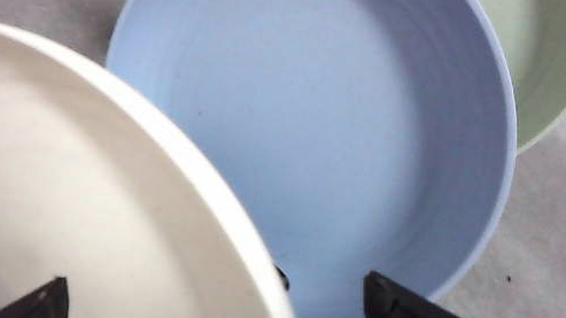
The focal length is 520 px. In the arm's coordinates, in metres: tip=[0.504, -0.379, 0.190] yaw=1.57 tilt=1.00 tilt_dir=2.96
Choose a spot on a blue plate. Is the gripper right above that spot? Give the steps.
Blue plate: pixel (318, 51)
Spot straight below the gripper: (215, 292)
Error right in the image ≈ 0.057 m
Error up in the image ≈ 0.138 m
Image right, in the arm's axes = (cos(yaw), sin(yaw)) = (cos(1.57), sin(1.57)) = (0.001, 1.000)
Image up, in the arm's axes = (-sin(yaw), cos(yaw)) = (-1.000, 0.001)
Move = error right × image right + error up × image up = 0.057 × (0.001, 1.000) + 0.138 × (-1.000, 0.001) = (-0.138, 0.057) m
New position = tip + move = (0.504, -0.379) + (-0.138, 0.057) = (0.366, -0.322) m
Distance to move = √((-0.138)² + 0.057²) = 0.149 m
Lined up (within 0.02 m)? 0.149 ≥ 0.02, so no
